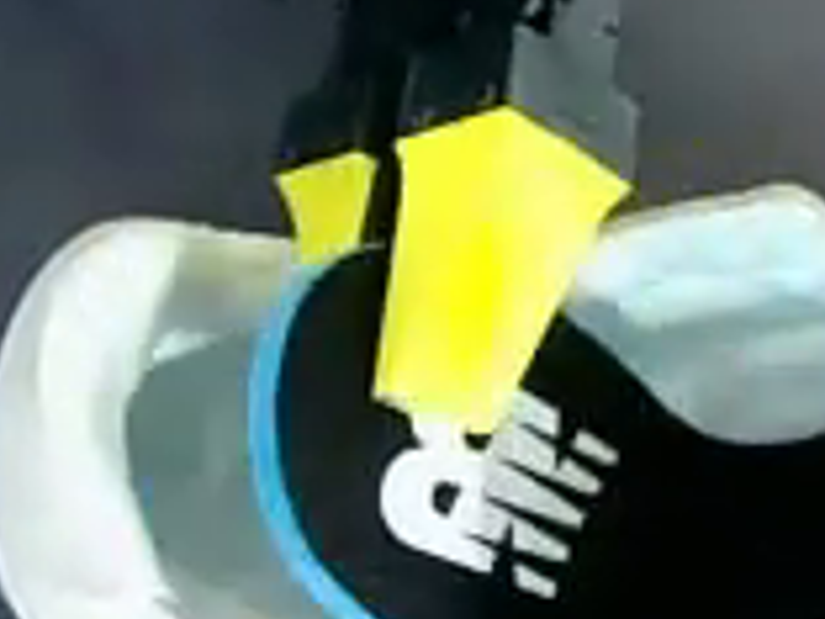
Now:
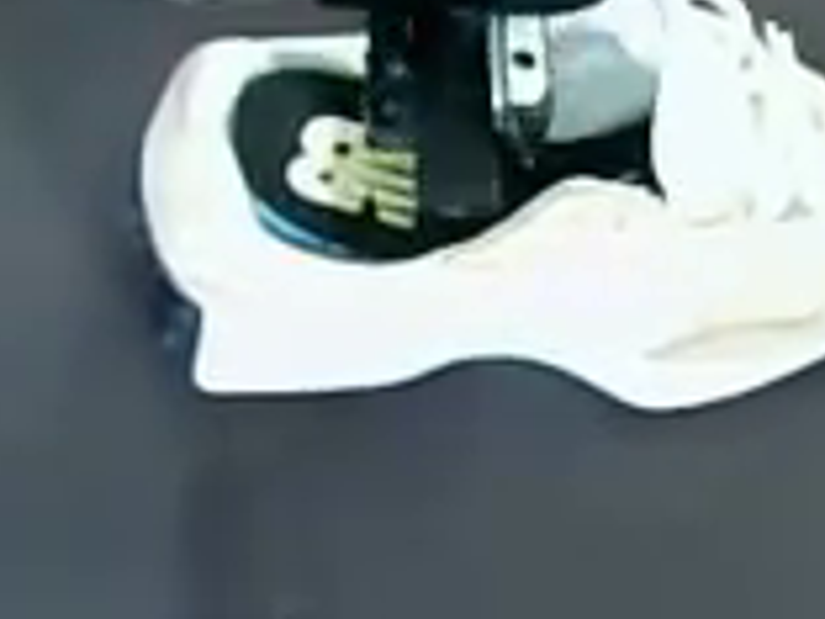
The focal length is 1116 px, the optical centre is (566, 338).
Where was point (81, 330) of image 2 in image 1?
out of view
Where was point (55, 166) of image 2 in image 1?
out of view
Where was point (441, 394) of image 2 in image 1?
out of view
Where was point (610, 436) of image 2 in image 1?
out of view
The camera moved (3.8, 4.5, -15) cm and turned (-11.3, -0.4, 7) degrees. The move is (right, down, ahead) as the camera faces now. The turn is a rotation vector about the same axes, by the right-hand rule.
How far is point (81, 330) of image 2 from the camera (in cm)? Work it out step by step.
In image 1: out of view, so can't triangulate
Depth: about 36.8 cm
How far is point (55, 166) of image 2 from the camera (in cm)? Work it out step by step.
In image 1: out of view, so can't triangulate
Depth: about 38.6 cm
